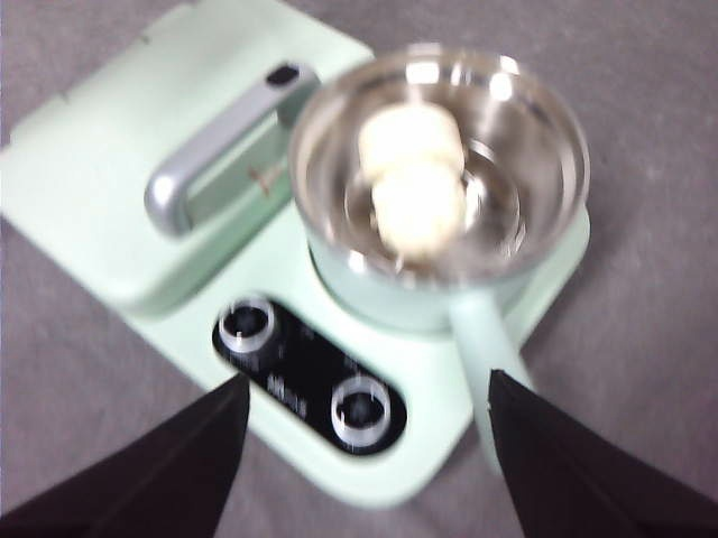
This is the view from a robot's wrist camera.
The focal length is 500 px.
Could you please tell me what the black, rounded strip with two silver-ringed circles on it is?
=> It looks like the control panel of the pale green cooking appliance, with two round knobs.
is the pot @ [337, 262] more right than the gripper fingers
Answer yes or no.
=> No.
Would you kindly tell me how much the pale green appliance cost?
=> I'm sorry, but I can't tell its price from the photo.
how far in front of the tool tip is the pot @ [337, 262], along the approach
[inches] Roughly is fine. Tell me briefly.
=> 5 inches along the approach axis.
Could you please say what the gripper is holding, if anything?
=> The gripper doesn't appear to be holding anything, as its black jaws are open.
